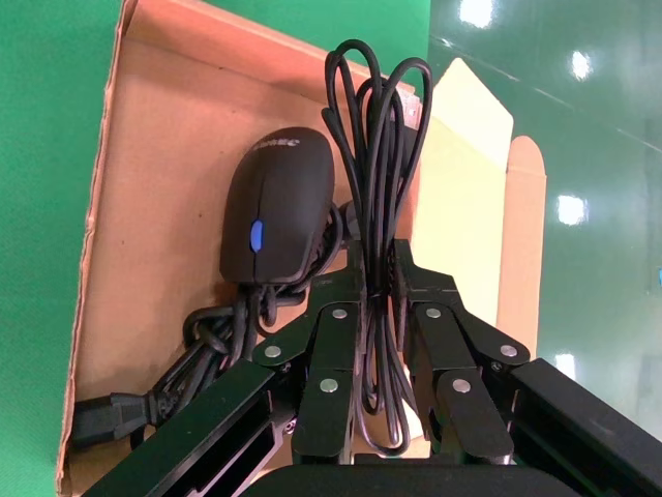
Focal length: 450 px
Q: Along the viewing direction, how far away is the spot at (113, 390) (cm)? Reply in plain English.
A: The z-distance from the camera to the spot at (113, 390) is 23.3cm.
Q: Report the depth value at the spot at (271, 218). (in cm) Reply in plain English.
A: The camera is separated from the spot at (271, 218) by 25.1cm.
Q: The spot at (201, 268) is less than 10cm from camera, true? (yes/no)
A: no
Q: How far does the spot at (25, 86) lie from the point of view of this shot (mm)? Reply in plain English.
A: The depth of the spot at (25, 86) is 225mm.
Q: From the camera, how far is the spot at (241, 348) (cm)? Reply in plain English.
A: The camera sees the spot at (241, 348) at a depth of 25.4cm.
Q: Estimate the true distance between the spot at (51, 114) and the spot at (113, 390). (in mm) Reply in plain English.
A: distance from the spot at (51, 114) to the spot at (113, 390) is roughly 141mm
